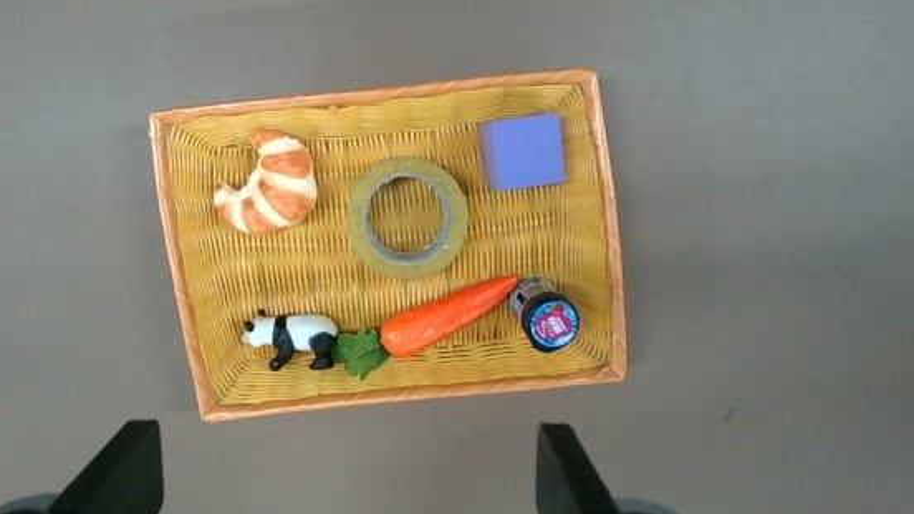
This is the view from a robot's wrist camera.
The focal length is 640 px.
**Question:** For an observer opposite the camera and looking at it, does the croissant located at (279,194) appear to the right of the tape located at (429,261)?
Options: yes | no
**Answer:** yes

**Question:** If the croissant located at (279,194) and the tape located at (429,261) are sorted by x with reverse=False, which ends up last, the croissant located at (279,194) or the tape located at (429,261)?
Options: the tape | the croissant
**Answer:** the tape

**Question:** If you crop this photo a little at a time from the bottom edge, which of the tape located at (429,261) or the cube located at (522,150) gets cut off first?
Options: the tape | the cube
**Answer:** the tape

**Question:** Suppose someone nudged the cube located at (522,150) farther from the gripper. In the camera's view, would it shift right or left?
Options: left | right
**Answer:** right

